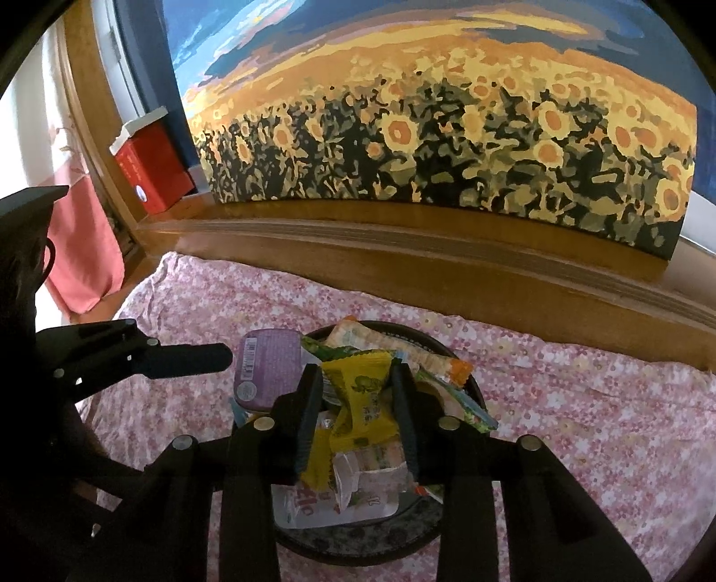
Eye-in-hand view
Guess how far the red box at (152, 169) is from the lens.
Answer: 39.3 cm
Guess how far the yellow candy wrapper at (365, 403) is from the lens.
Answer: 11.5 cm
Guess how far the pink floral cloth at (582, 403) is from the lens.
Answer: 12.8 cm
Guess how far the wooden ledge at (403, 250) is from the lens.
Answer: 18.2 cm
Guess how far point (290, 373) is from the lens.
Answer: 15.8 cm
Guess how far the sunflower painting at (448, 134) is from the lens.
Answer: 14.9 cm
